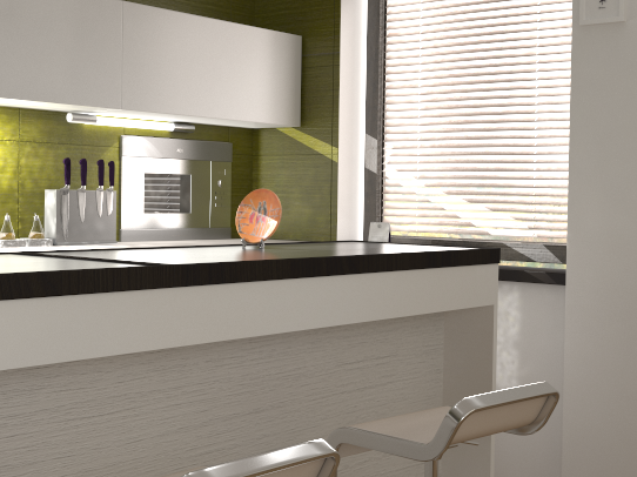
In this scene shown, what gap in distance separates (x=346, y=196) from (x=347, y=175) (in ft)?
0.33

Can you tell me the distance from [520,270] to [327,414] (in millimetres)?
1291

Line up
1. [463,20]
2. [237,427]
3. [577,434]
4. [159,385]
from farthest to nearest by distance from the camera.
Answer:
[463,20] → [577,434] → [237,427] → [159,385]

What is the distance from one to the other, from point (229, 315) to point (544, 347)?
194 centimetres

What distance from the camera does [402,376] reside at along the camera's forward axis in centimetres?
352

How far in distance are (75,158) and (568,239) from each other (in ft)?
6.76

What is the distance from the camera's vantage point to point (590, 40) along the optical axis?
3883mm

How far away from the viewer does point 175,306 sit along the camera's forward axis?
248cm

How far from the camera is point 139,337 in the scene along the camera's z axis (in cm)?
240

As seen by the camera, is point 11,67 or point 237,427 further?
point 11,67

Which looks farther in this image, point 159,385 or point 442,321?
point 442,321

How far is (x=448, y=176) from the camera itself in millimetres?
4685

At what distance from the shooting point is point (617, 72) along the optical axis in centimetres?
381

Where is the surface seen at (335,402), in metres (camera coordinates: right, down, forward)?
(0.05, 0.51, 3.26)

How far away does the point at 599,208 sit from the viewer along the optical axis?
12.7 ft

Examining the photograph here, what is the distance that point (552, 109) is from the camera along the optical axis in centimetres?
433

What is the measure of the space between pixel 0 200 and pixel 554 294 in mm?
2224

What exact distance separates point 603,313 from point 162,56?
2051 mm

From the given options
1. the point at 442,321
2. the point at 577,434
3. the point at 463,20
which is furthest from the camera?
the point at 463,20

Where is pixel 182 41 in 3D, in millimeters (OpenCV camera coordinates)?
(-569, -828, 4410)

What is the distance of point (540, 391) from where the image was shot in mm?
2479

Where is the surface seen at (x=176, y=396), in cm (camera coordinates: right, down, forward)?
(-37, 41, 277)

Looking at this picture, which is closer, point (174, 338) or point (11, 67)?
point (174, 338)
